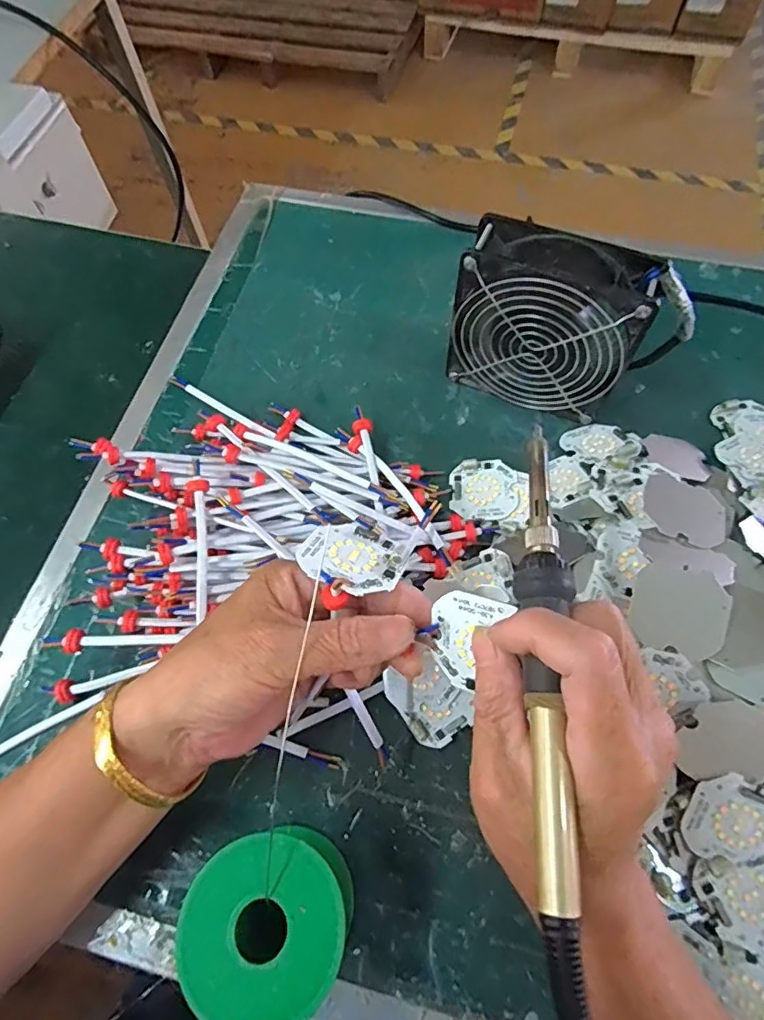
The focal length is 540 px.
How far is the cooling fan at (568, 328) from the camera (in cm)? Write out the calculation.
Edges: (458, 265), (654, 320)
Real size ≈ 14.1 cm
Size in pixels = √((654 − 458)² + (320 − 265)²) = 204 px
Depth = focal length × real size / size in pixels = 540 × 14.1 / 204 = 37.3 cm
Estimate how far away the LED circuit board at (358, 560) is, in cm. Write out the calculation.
Edges: (304, 541), (401, 579)
Real size ≈ 4.8 cm
Size in pixels = √((401 − 304)² + (579 − 541)²) = 104 px
Depth = focal length × real size / size in pixels = 540 × 4.8 / 104 = 24.9 cm
